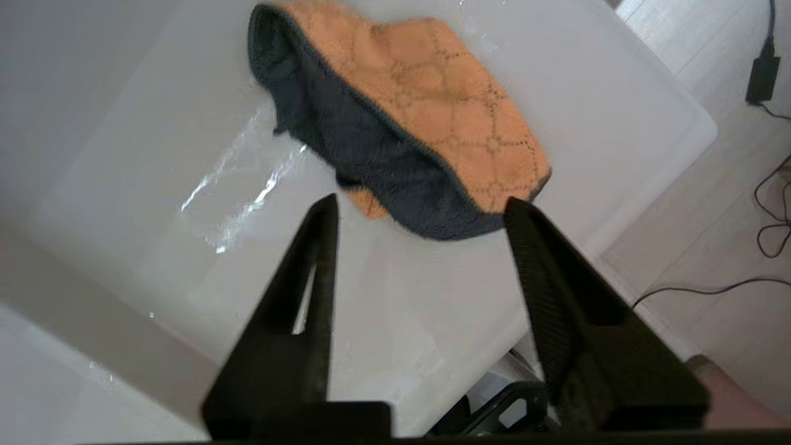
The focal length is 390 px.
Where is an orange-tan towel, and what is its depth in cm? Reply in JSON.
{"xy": [391, 101], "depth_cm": 24.5}
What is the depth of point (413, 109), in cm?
24.4
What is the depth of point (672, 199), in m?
1.119
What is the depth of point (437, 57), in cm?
24.1
